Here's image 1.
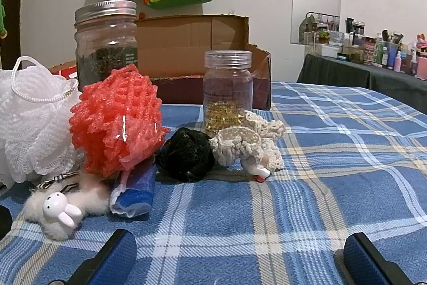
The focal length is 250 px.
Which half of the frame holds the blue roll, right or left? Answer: Left
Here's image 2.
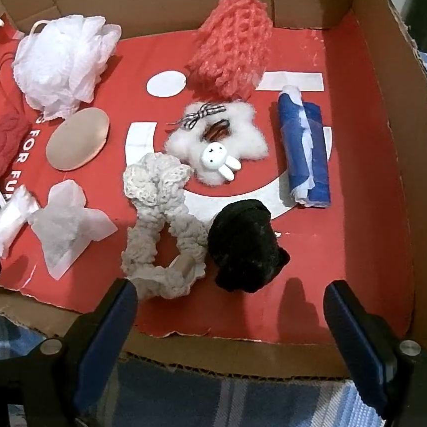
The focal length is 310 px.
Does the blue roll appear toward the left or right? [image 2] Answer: Right
